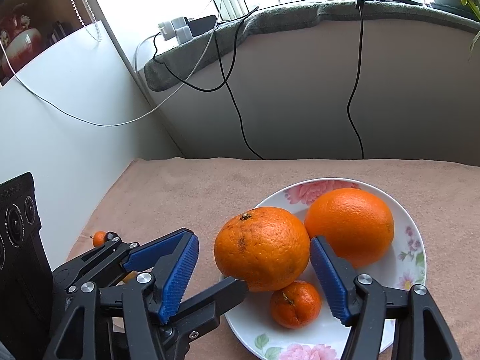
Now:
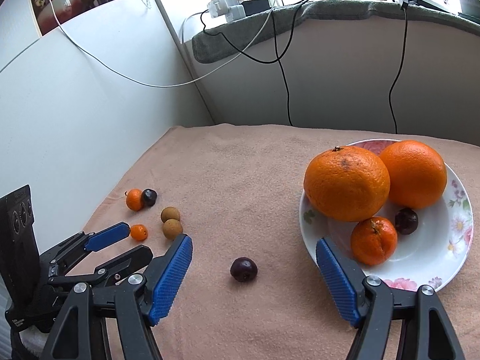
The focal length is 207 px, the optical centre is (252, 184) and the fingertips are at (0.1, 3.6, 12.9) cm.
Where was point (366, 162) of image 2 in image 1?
[269, 239]
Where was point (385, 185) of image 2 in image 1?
[294, 261]
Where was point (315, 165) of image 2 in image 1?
[217, 240]
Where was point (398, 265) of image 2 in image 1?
[320, 331]
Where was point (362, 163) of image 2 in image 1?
[261, 242]
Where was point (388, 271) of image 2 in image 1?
[309, 336]
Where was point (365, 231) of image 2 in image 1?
[281, 301]
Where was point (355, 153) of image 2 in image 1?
[259, 226]
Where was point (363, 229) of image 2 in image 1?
[279, 299]
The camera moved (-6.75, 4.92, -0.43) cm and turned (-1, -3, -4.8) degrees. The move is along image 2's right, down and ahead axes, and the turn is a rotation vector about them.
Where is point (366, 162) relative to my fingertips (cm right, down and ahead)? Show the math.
Same point in image 1: (269, 239)
Lens distortion: too large to triangulate
Depth: about 13.0 cm
Right of the camera: about 8.1 cm
Down from the camera: about -1.6 cm
Offset = (right, down, depth) - fingertips = (8.1, -1.6, 13.0) - (0.1, 3.6, 12.9) = (8.0, -5.2, 0.1) cm
Is that point where the fingertips would close? no
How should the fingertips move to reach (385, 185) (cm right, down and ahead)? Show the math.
Same point in image 1: (294, 261)
Lens distortion: too large to triangulate
Depth: about 12.9 cm
Right of the camera: about 9.7 cm
Down from the camera: about 0.1 cm
Offset = (right, down, depth) - fingertips = (9.7, 0.1, 12.9) - (0.1, 3.6, 12.9) = (9.6, -3.5, 0.0) cm
Is that point where the fingertips would close? no
